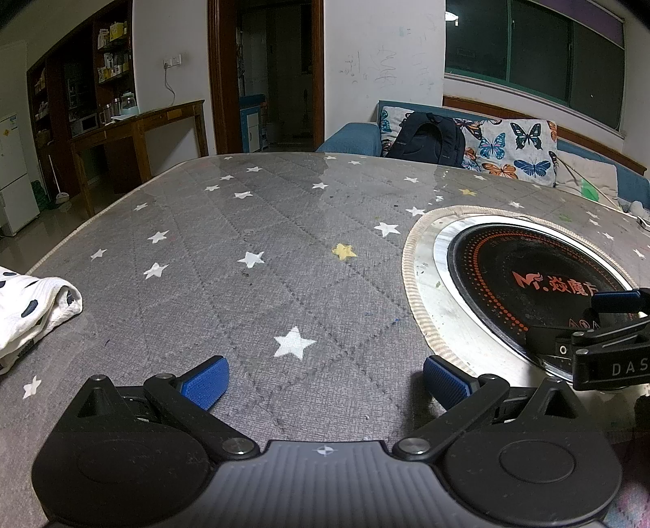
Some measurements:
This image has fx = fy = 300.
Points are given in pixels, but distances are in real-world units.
### How far is the spot at <319, 428> from the spot at <342, 36>?
Around 210.3 cm, point to point.

### Which is the closer of the two, the spot at <427, 401> or the spot at <160, 226>?
The spot at <427, 401>.

### How far does the camera sit from the spot at <502, 87>?
The camera is 168.1 cm from the spot at <502, 87>.

### Can you measure the spot at <280, 330> to the spot at <160, 226>?
Straight line: 21.9 cm.

